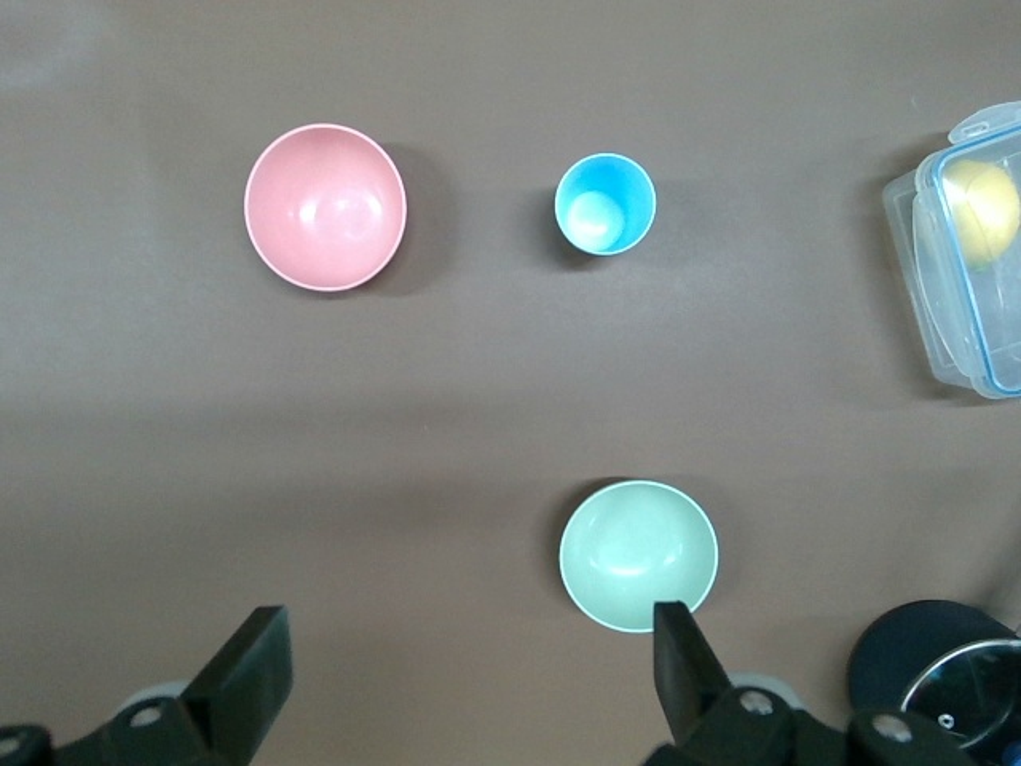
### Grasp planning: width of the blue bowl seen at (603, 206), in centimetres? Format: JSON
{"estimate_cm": 8.2}

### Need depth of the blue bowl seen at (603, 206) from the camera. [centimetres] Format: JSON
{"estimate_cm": 54.2}

